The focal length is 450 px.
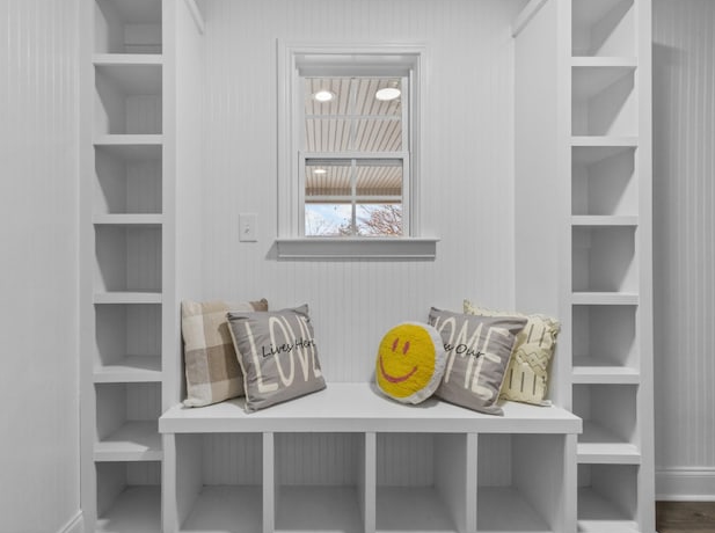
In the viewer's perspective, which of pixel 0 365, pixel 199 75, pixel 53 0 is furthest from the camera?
pixel 199 75

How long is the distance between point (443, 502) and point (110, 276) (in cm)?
172

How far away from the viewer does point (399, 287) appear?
2.15 m

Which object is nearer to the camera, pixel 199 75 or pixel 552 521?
pixel 552 521

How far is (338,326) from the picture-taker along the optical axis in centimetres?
215

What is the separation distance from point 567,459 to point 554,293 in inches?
24.3

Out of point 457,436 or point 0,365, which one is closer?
point 0,365

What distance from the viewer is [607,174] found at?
1998mm

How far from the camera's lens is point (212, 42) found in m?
2.12

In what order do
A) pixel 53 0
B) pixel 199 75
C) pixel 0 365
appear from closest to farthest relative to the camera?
pixel 0 365
pixel 53 0
pixel 199 75

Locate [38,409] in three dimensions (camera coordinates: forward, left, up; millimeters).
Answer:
(1499, 1052, -472)

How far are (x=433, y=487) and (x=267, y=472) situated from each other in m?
0.89

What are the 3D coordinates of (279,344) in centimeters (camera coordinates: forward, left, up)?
(180, 31, -31)

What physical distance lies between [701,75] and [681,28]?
248 millimetres

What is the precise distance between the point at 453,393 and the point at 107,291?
4.82ft

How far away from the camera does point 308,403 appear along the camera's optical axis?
5.84 ft

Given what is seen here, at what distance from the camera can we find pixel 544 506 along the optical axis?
1814 mm

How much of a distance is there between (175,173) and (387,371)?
1138 millimetres

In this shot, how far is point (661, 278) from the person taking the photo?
2.16 meters

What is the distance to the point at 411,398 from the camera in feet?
5.67

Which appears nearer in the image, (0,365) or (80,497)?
(0,365)

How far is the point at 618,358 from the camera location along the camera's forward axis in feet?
6.33

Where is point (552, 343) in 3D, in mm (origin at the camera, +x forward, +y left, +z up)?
(1776, -767, -303)
